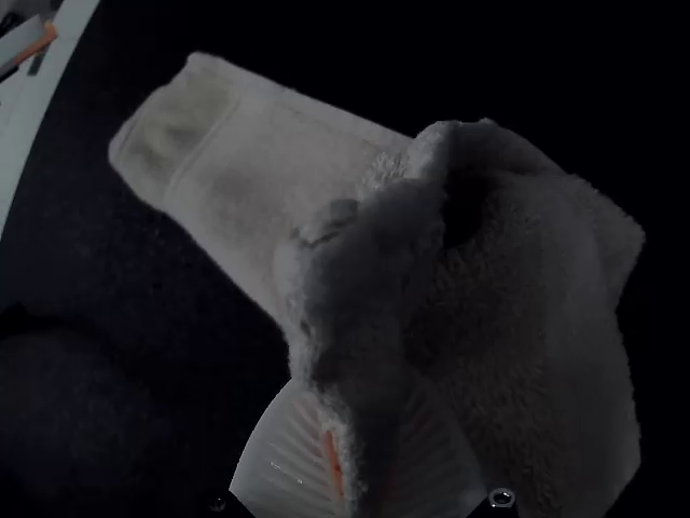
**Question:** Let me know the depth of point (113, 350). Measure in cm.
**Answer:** 35.9 centimeters

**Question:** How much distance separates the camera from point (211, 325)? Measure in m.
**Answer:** 0.310 meters

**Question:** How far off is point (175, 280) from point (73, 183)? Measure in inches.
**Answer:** 7.1 inches

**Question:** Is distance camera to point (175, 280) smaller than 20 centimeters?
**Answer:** No

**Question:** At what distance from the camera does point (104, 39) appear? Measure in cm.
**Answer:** 47.4 centimeters

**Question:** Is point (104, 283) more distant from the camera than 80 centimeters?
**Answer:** No

